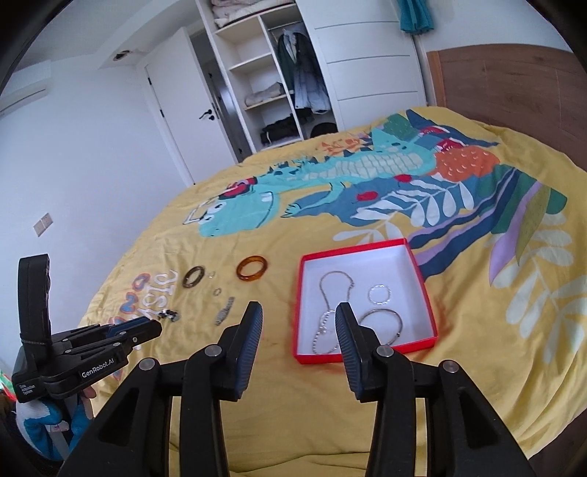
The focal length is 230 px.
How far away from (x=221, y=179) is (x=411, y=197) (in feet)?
3.393

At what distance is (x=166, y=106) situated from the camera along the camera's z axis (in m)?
1.754

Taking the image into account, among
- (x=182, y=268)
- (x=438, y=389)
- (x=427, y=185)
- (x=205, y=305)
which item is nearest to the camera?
(x=438, y=389)

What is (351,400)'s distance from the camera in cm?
24.2

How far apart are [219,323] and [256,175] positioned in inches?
30.66

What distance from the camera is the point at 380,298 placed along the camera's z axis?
0.358 meters

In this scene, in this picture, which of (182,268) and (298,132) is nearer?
(182,268)

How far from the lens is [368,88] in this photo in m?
1.241

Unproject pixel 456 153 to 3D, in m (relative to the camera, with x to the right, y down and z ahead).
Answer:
(0.501, -0.309, 0.545)

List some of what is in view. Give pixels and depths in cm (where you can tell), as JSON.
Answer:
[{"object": "amber bangle", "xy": [251, 268]}, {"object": "open wardrobe", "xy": [272, 81], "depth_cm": 161.8}]

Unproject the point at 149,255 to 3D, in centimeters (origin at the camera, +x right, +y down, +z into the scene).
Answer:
(-59.2, 1.6, 76.2)

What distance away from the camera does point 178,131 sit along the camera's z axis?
1938mm

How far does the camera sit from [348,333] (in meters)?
0.097

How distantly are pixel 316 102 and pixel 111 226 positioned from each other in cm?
188.8

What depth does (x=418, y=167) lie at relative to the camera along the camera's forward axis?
632 millimetres

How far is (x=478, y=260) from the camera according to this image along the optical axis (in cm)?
31.7

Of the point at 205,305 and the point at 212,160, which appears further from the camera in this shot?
the point at 212,160

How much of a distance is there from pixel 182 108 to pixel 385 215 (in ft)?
7.355
